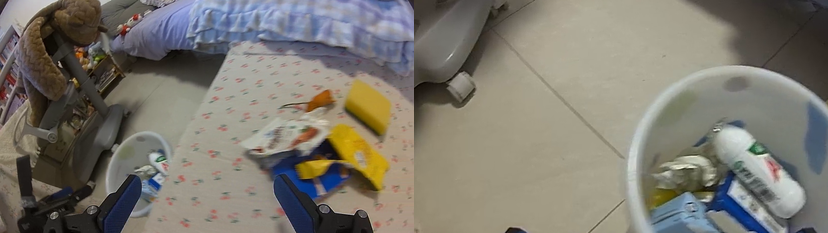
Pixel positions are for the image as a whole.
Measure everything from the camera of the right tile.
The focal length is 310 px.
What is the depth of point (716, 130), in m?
0.285
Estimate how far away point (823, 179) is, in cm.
25.3
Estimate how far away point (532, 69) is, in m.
0.626
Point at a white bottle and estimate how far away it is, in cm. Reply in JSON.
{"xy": [761, 175], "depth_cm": 27.2}
